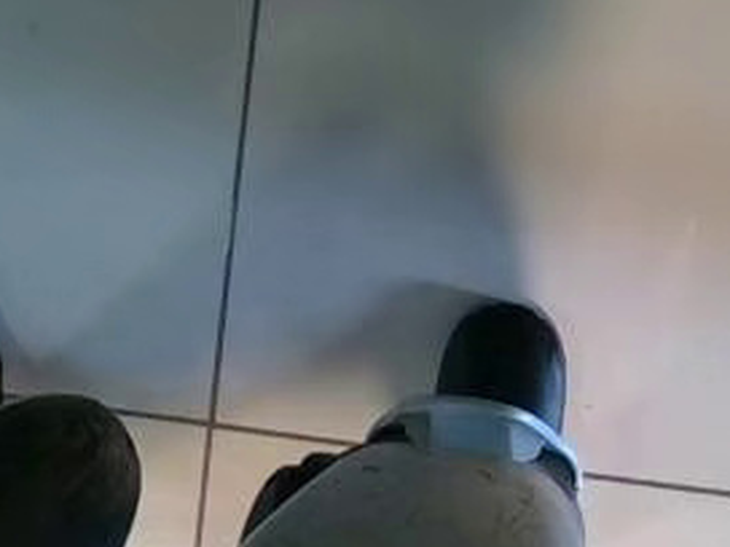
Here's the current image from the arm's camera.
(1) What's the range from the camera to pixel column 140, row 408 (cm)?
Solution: 63.5
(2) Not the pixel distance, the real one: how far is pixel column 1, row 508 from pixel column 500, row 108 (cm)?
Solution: 53.9
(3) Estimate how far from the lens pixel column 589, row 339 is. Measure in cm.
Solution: 60.5
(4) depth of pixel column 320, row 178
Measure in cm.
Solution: 61.0
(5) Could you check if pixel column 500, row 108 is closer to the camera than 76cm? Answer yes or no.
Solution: Yes.
